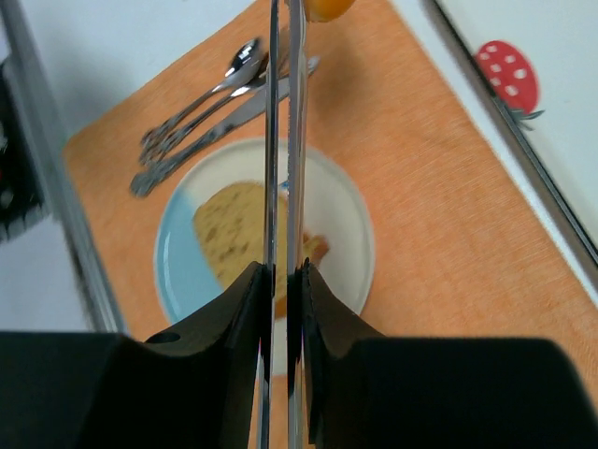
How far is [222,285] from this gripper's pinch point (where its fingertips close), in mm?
171

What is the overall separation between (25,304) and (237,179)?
11.91 inches

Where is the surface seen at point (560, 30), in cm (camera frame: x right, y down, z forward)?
(20.1, -15.4, 28.0)

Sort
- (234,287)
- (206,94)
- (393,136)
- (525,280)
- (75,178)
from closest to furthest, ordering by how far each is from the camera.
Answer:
1. (234,287)
2. (525,280)
3. (393,136)
4. (206,94)
5. (75,178)

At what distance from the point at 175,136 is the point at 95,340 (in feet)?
1.227

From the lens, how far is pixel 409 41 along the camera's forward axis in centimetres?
30.1

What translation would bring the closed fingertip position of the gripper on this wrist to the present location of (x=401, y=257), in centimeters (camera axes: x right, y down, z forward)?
(8.8, 0.6, 14.4)

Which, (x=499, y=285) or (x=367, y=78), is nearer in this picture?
(x=499, y=285)

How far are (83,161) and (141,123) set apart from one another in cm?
8.2

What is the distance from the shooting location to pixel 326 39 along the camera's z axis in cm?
32.9

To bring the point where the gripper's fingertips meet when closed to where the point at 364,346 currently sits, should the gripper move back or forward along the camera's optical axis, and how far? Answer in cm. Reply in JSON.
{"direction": "back", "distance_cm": 11.6}

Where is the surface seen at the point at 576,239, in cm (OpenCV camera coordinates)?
(19.7, 0.7, 25.7)

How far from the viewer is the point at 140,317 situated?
0.363 meters

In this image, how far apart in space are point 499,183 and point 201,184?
257 mm

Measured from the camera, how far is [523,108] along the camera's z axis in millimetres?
281

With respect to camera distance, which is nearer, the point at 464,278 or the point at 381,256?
the point at 464,278

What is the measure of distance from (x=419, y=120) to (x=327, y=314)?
0.817 ft

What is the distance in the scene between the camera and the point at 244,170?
0.339 metres

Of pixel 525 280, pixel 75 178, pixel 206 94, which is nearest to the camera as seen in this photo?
pixel 525 280

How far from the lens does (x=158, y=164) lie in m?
0.378

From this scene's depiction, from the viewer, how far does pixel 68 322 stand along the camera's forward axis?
0.397 meters

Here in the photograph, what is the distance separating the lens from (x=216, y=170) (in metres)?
0.348

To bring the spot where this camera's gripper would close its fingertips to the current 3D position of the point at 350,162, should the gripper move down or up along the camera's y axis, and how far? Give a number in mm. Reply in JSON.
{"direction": "up", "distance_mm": 75}

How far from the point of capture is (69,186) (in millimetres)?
425

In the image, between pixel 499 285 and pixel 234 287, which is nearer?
pixel 234 287

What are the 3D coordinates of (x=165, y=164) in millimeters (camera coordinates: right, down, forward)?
(-137, -68, 375)

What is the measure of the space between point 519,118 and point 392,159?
0.099 m
